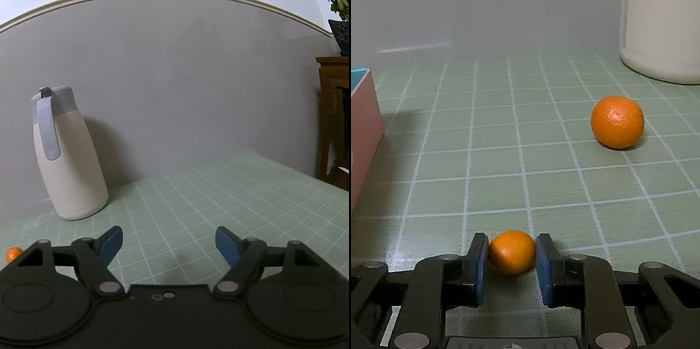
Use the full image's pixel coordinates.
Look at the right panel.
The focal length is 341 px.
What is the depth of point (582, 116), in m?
0.28
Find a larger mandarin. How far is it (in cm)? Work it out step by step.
Pixel: (617, 122)
Opposite edges: (617, 96), (617, 149)
Apparent size = 149 − 96 = 53 px
Physical size ≈ 3.8 cm
Depth = focal length × physical size / apparent size = 341 × 3.8 / 53 = 24.4 cm
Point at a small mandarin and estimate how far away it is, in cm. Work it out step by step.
Pixel: (511, 251)
Opposite edges: (512, 229), (512, 275)
Apparent size = 275 − 229 = 46 px
Physical size ≈ 2.1 cm
Depth = focal length × physical size / apparent size = 341 × 2.1 / 46 = 15.6 cm
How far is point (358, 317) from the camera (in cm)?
6.7
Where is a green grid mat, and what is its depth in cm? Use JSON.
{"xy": [696, 210], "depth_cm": 18.4}
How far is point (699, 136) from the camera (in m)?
0.25
